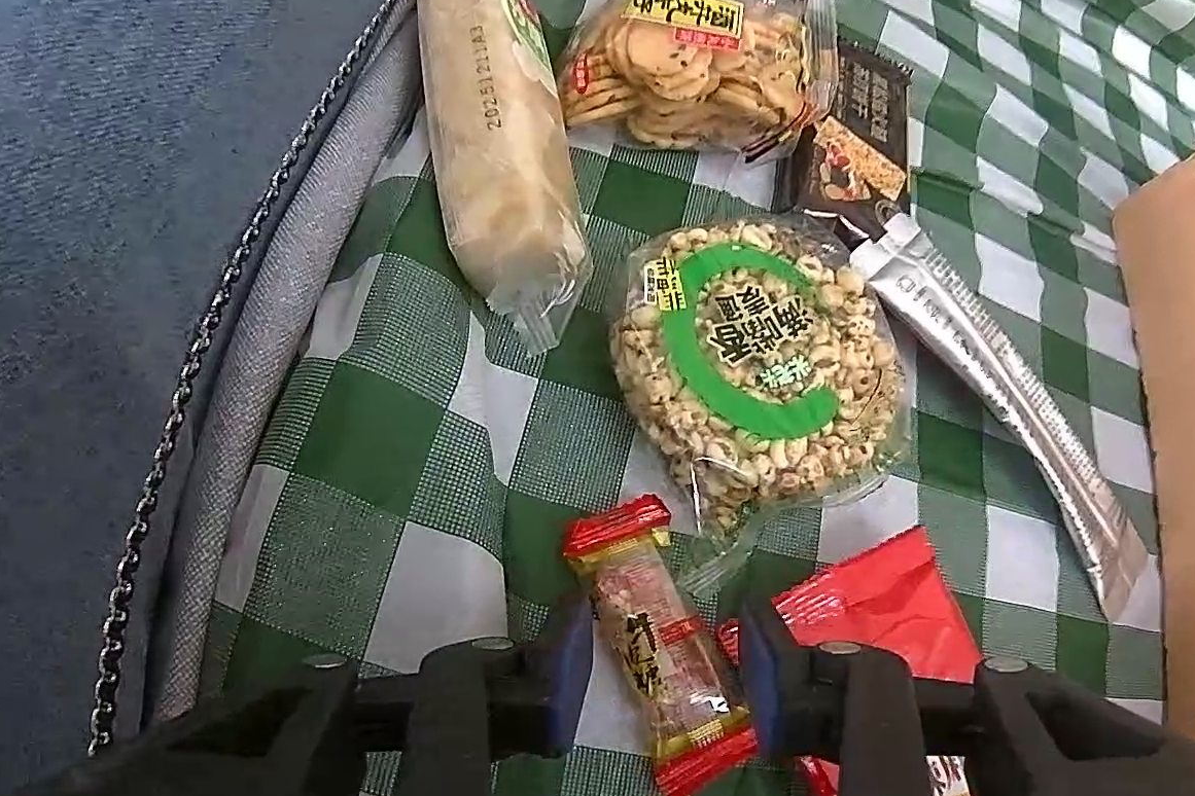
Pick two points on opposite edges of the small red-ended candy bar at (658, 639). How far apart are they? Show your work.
Real span ≈ 6.8 cm
Endpoints: (607, 513), (715, 779)
Span in the image = sqrt((715 - 607)^2 + (779 - 513)^2) = 287 px
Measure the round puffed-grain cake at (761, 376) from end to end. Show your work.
Real span ≈ 8.2 cm
Endpoints: (698, 223), (812, 500)
Span in the image = sqrt((812 - 698)^2 + (500 - 223)^2) = 300 px
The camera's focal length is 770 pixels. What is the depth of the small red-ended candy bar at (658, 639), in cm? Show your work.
Depth = focal length * real span / span in the image = 770 * 6.8 / 287 = 18.2 cm
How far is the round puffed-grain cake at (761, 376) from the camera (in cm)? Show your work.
Depth = focal length * real span / span in the image = 770 * 8.2 / 300 = 21.0 cm
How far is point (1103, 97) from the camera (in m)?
0.369
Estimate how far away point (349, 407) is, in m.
0.156
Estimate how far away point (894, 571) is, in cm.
19.2
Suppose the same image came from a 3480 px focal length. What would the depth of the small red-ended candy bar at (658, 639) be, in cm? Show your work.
Depth = focal length * real span / span in the image = 3480 * 6.8 / 287 = 82.5 cm
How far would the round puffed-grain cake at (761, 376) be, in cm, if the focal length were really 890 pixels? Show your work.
Depth = focal length * real span / span in the image = 890 * 8.2 / 300 = 24.3 cm
